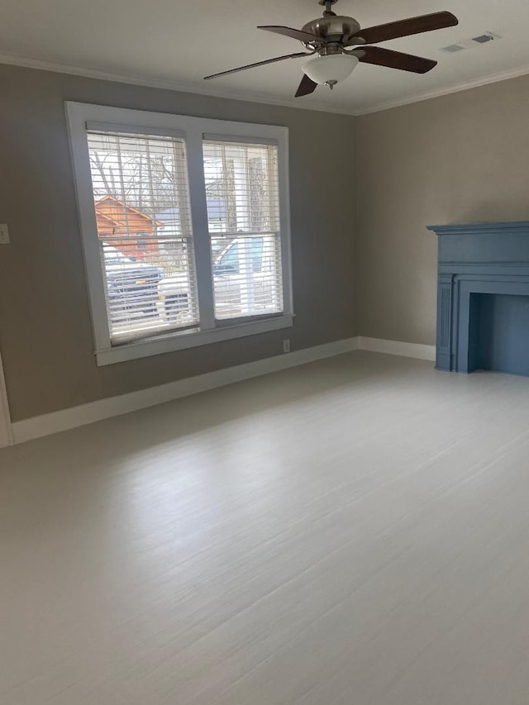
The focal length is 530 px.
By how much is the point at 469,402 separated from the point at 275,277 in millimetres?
2098

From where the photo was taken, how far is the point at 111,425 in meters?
3.92

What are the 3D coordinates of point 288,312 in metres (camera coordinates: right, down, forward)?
(0.23, -0.40, 5.21)

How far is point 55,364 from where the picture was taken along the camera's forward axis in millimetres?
3760

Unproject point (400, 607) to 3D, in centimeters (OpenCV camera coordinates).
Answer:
(49, 92, 189)

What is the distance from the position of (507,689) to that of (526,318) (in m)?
3.60

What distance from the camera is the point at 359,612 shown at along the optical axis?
1.88 m

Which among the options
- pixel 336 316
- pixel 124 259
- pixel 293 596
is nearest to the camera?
pixel 293 596

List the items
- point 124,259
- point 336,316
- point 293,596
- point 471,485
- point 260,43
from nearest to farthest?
point 293,596 → point 471,485 → point 260,43 → point 124,259 → point 336,316

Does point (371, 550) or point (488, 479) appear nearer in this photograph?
point (371, 550)

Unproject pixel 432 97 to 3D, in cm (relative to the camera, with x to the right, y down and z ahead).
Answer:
(155, -235, 485)

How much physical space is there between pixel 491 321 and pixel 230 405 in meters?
2.48

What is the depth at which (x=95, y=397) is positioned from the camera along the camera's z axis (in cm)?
400

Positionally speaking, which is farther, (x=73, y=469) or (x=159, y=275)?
(x=159, y=275)

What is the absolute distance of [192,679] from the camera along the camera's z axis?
5.34 ft

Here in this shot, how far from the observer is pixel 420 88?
4.66 m

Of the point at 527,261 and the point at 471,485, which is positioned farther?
the point at 527,261

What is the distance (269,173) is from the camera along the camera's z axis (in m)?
4.84

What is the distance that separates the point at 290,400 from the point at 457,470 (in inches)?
64.9

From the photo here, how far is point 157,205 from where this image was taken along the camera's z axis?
4.09m

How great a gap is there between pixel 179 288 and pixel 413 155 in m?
2.68

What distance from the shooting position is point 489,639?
5.68 feet

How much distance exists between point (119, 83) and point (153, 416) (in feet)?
8.08
